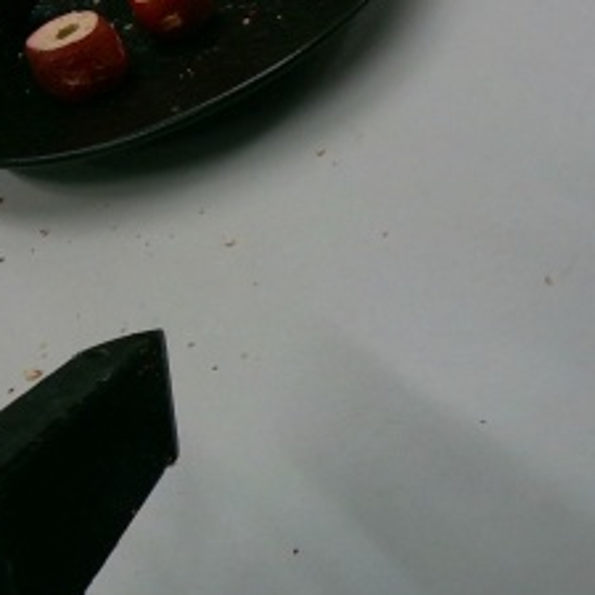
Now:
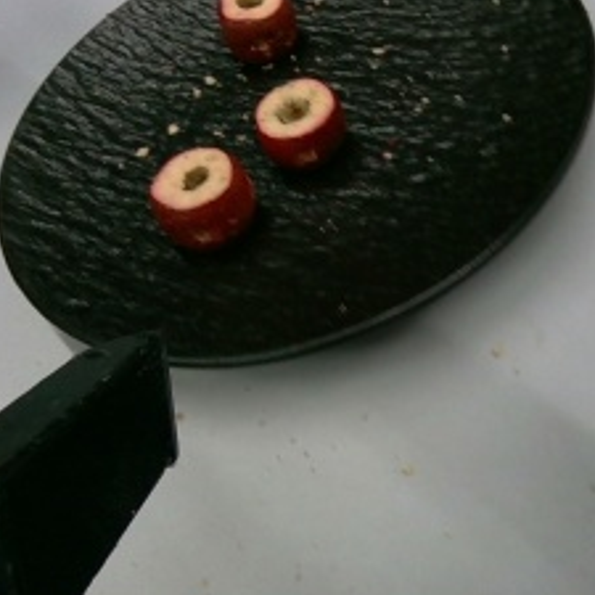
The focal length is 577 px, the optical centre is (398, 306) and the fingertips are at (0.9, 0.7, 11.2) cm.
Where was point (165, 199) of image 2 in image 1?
[36, 45]
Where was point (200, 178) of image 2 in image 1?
[70, 30]
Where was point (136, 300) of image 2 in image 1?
[8, 134]
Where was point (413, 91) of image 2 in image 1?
out of view
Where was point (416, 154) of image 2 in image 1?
[269, 18]
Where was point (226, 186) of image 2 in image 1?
[89, 32]
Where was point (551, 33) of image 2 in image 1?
out of view
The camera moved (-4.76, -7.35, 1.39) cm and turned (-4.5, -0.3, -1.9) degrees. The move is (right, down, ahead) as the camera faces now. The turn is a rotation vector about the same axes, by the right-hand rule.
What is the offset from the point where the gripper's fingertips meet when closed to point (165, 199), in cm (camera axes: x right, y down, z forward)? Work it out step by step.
Same point in image 1: (36, 45)
Lens distortion: small
With the camera's turn undone = (36, 45) rotated by (4.5, 0.3, 1.9) degrees = (35, -23)
Parallax in y = -23 - 199 = -222 px
Pixels from centre = -23 - 306 = -329 px
Depth = (focal length * move down - pixels from centre * move ahead) / parallax = (577 * (-7.35) - (-329) * 1.39) / (-222) = (-4240.95 - (-457.31)) / (-222) = -3783.64 / (-222) = 17.0 cm
Right of the camera = (x - centre x) * depth / focal length = (165 - 398) * 17.0 / 577 = -6.9 cm
Down from the camera = (y - centre y) * depth / focal length = (199 - 306) * 17.0 / 577 = -3.2 cm
Offset = (right, down, depth) - fingertips = (-6.9, -3.2, 17.0) - (0.9, 0.7, 11.2) = (-7.8, -3.9, 5.8) cm
If I closed now, would that point be between the fingertips? no
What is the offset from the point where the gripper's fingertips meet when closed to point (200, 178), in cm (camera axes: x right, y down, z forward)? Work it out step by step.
Same point in image 1: (70, 30)
Lens distortion: small
With the camera's turn undone = (70, 30) rotated by (4.5, 0.3, 1.9) degrees = (70, -38)
Parallax in y = -38 - 178 = -216 px
Pixels from centre = -38 - 306 = -344 px
Depth = (focal length * move down - pixels from centre * move ahead) / parallax = (577 * (-7.35) - (-344) * 1.39) / (-216) = (-4240.95 - (-478.16)) / (-216) = -3762.79 / (-216) = 17.4 cm
Right of the camera = (x - centre x) * depth / focal length = (200 - 398) * 17.4 / 577 = -6.0 cm
Down from the camera = (y - centre y) * depth / focal length = (178 - 306) * 17.4 / 577 = -3.9 cm
Offset = (right, down, depth) - fingertips = (-6.0, -3.9, 17.4) - (0.9, 0.7, 11.2) = (-6.9, -4.6, 6.2) cm
If I closed now, would that point be between the fingertips? no
